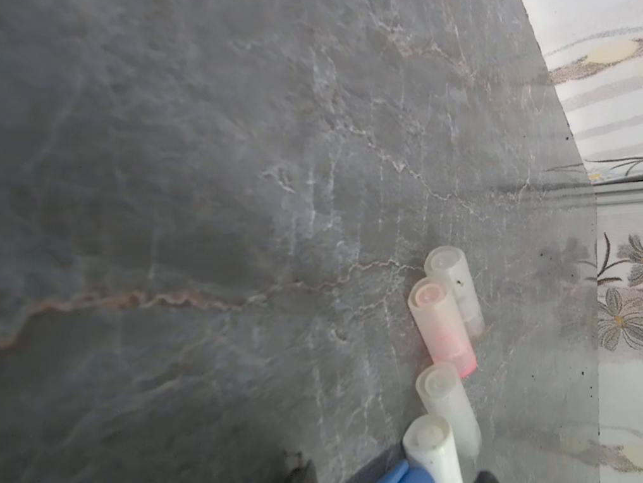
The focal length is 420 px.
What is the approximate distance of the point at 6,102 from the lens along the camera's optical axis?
0.200ft

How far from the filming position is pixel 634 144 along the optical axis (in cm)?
55.7

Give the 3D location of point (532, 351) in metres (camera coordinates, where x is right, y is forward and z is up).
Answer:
(0.145, 0.270, -0.070)

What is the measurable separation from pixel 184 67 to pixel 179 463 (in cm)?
6.5

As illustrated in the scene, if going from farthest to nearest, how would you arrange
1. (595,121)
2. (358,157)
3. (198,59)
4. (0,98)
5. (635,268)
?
(635,268) → (595,121) → (358,157) → (198,59) → (0,98)

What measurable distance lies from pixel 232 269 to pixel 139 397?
0.03 metres

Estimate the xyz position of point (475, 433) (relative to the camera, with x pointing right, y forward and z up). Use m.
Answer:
(0.056, 0.146, -0.065)

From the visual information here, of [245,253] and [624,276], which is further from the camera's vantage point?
[624,276]

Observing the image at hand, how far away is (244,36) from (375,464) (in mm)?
110

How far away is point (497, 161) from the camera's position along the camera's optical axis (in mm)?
224

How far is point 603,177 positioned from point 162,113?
0.80 metres

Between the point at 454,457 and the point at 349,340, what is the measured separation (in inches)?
2.24

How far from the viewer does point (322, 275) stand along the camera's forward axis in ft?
0.35

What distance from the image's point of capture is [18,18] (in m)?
0.06

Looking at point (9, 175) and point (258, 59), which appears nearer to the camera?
point (9, 175)

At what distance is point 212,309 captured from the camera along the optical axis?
3.25 inches

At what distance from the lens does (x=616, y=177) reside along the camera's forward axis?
0.67 metres

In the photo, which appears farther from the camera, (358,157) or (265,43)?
(358,157)

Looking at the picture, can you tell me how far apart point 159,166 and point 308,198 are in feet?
0.12

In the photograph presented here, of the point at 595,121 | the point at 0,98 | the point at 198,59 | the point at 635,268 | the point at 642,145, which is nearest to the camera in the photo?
the point at 0,98

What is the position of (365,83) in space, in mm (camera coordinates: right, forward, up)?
(14, 125, 44)

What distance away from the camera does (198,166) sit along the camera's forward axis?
8.2 centimetres

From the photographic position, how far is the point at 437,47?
0.546ft
